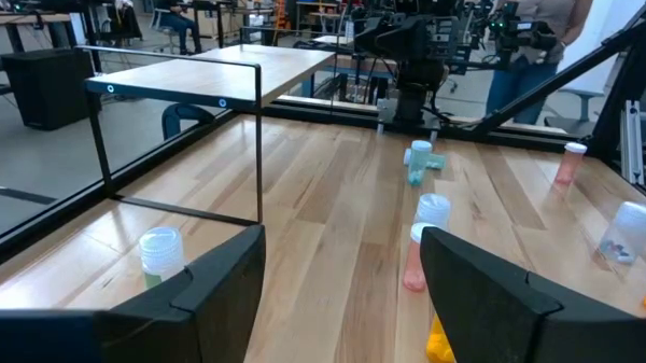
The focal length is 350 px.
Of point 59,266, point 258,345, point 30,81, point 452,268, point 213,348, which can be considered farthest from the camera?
point 30,81

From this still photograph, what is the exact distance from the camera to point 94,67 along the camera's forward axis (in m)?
3.080

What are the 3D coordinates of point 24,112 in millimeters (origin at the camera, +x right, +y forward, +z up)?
(-2401, 2749, 554)

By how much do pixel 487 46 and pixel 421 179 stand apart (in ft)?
0.717

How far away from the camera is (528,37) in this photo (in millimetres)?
476

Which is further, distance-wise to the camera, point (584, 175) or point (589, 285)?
point (584, 175)

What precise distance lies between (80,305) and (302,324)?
0.610 ft

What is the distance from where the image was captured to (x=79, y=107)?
296.6cm

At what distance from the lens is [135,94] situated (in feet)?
1.174

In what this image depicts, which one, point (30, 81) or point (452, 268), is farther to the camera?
point (30, 81)

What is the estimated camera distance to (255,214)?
1.387ft

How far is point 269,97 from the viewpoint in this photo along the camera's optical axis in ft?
1.216

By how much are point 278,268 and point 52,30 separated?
12.851ft

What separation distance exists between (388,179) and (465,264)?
45.9 cm

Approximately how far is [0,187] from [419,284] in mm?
2546

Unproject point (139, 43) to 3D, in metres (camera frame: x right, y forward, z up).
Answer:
(-1.962, 3.684, 1.474)

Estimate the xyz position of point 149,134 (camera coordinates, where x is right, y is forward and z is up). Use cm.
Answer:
(-136.4, 271.2, 37.2)

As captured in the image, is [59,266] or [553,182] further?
[553,182]

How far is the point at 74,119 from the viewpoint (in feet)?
9.624

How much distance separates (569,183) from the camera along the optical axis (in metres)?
0.556

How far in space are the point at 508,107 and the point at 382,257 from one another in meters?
0.476

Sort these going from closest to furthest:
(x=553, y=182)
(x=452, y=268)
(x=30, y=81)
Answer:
(x=452, y=268)
(x=553, y=182)
(x=30, y=81)

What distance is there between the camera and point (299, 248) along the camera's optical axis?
373 mm
